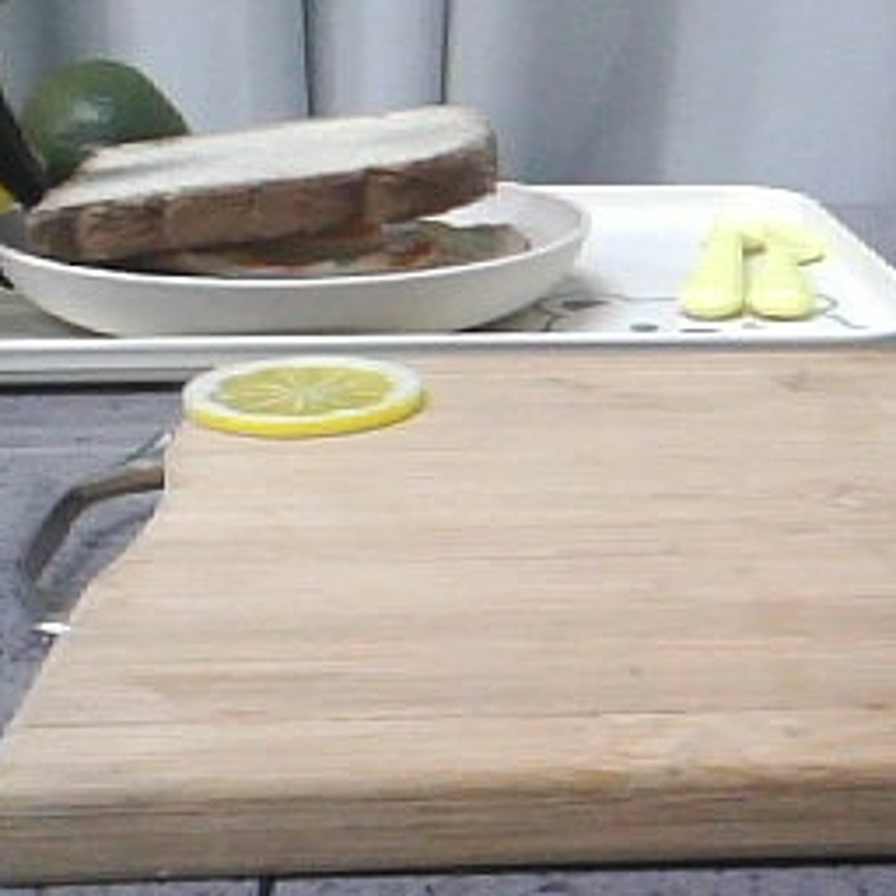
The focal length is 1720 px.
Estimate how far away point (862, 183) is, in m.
0.81
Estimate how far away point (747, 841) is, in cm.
25.8
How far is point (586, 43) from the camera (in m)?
0.81
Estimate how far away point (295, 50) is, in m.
0.77
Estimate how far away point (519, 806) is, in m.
0.26
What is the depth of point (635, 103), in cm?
84.6
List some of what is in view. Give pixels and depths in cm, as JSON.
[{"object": "yellow plastic knife", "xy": [775, 295], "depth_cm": 56.1}]
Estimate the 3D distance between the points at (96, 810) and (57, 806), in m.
0.005
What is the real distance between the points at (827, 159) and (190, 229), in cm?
39.4
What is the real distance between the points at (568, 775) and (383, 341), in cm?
26.9
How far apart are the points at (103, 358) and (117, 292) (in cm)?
1.9
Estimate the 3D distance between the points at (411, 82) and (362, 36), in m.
0.03
